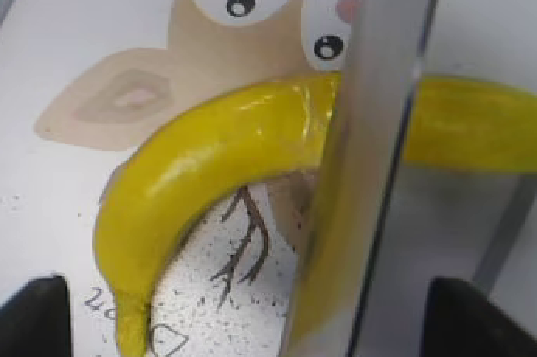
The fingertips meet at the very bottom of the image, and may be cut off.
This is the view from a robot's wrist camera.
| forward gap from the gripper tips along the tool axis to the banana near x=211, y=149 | 14 centimeters |
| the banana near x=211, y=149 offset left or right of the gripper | left by 1 centimeter |
